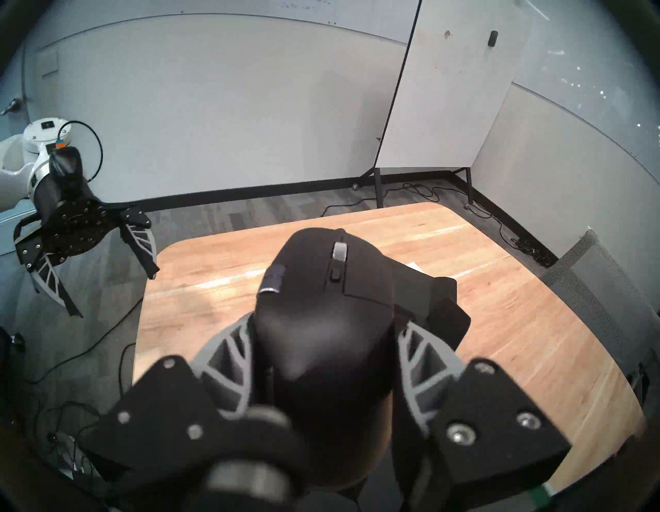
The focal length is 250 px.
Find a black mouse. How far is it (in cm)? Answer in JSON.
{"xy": [324, 312], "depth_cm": 9.1}
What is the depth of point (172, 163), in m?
1.553
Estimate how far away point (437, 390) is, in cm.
7.3
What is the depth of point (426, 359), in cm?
8.9
